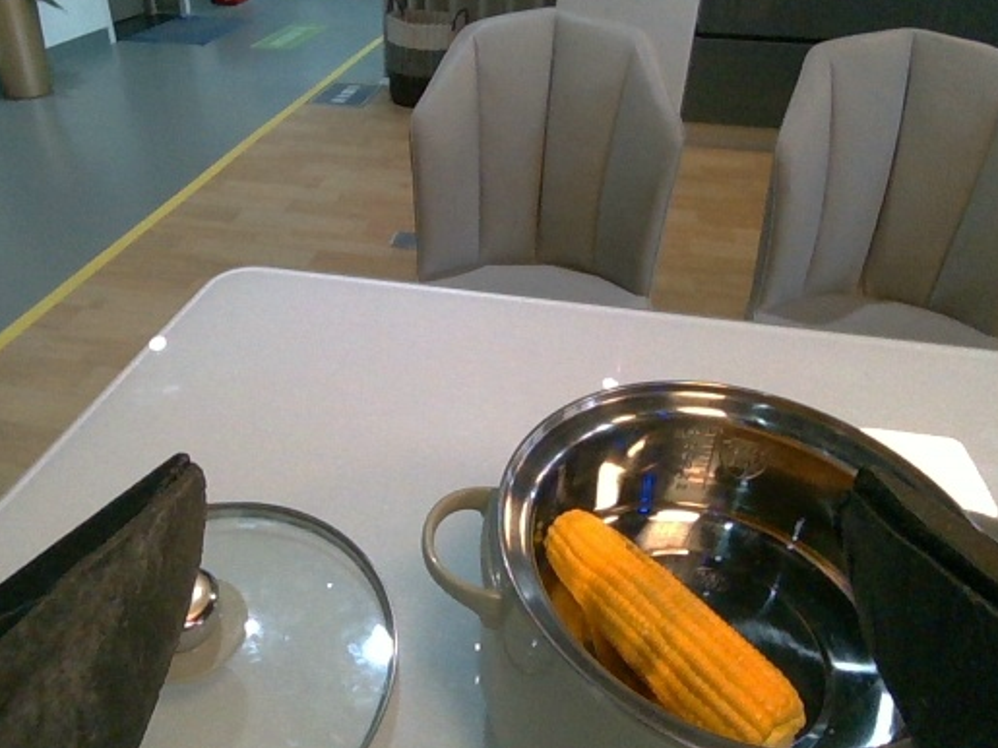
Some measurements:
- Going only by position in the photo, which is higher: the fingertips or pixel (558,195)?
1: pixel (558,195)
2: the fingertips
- 1
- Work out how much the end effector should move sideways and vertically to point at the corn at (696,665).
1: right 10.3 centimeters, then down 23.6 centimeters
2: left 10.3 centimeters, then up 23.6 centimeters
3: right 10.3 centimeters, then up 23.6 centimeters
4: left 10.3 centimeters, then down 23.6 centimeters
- 1
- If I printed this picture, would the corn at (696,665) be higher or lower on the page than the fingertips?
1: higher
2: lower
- 2
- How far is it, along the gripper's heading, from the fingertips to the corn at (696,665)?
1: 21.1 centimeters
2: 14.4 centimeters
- 2
